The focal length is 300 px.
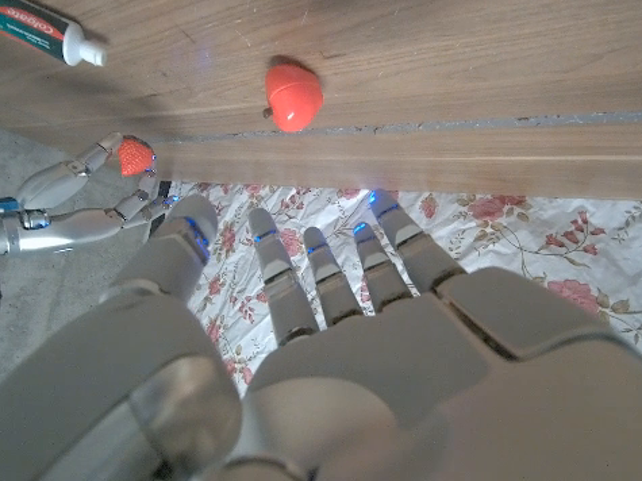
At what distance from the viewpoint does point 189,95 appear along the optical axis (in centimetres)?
42.2

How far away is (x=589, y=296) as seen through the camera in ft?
1.465

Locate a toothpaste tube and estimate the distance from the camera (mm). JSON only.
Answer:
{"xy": [16, 20], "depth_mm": 295}

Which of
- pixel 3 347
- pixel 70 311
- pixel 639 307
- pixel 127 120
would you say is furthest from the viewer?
pixel 70 311

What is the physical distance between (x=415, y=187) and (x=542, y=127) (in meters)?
0.278

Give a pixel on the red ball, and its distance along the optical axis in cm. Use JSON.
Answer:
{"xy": [295, 95], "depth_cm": 29.6}

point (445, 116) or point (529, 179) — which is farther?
point (529, 179)

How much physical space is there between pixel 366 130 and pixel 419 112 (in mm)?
85

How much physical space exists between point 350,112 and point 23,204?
37.8 centimetres

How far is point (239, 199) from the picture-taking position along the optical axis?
86.3 centimetres

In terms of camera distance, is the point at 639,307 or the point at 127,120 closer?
the point at 639,307

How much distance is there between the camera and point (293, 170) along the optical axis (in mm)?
656

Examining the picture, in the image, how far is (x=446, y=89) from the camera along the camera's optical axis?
0.987 ft

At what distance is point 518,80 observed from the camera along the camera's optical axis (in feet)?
0.876

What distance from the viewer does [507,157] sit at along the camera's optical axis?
1.336 feet

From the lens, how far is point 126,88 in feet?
1.450

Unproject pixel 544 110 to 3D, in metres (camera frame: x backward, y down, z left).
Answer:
(-0.297, -0.122, -0.228)

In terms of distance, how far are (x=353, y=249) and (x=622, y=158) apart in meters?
0.454

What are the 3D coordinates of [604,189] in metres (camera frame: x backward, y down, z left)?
(-0.441, -0.072, -0.438)
